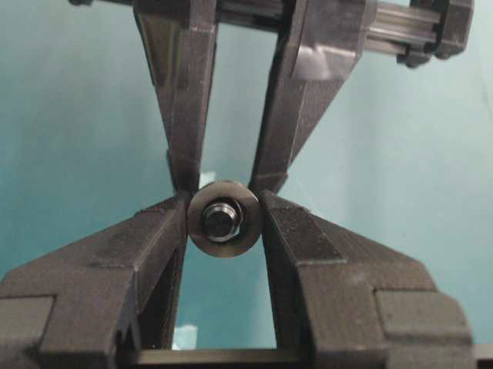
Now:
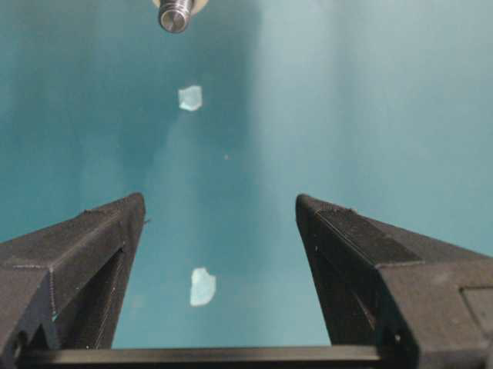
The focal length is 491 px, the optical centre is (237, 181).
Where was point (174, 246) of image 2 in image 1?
out of view
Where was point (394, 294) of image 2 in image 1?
on the gripper
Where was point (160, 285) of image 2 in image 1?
out of view
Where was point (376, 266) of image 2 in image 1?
on the gripper
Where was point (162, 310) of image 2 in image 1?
out of view
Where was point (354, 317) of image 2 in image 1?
on the gripper
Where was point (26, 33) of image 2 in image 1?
out of view
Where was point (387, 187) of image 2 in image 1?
out of view
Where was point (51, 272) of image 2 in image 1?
on the gripper
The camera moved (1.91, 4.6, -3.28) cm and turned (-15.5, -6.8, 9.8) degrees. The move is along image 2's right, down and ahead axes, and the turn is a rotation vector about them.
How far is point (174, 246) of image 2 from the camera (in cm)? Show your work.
Same point in image 1: out of view, so can't triangulate
Estimated depth ≈ 20.8 cm
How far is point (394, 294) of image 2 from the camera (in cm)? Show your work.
Same point in image 1: it moves with the camera, so can't triangulate
Estimated depth ≈ 7.9 cm
